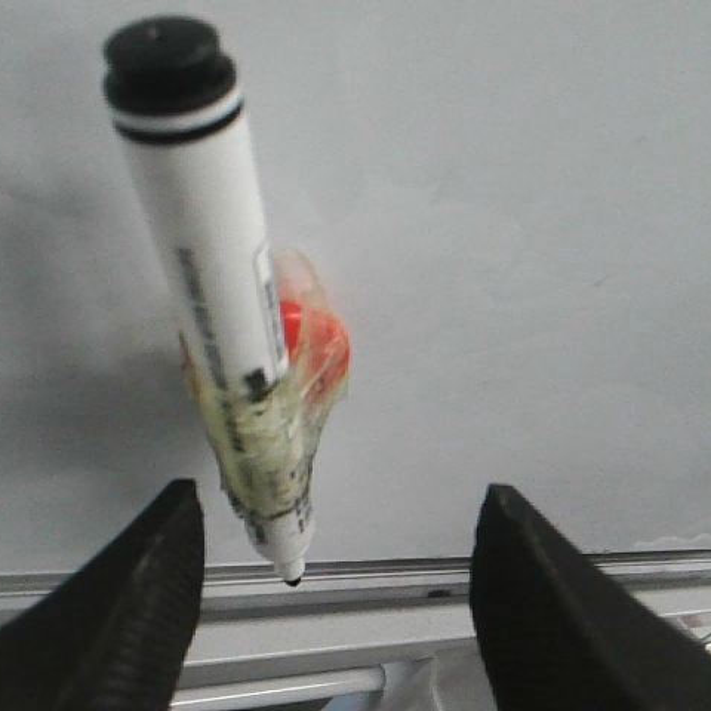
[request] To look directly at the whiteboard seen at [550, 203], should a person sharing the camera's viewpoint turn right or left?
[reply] Right.
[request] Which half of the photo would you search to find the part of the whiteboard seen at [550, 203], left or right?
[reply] Right.
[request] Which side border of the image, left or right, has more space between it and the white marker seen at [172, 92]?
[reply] Right.
